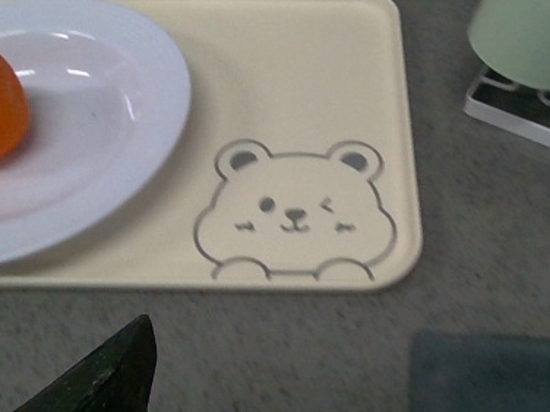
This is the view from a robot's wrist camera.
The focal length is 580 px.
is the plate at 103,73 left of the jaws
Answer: yes
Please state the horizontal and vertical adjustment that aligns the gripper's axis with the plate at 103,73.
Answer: 17.2 centimeters left / 5.8 centimeters down
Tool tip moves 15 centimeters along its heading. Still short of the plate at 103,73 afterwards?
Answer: yes
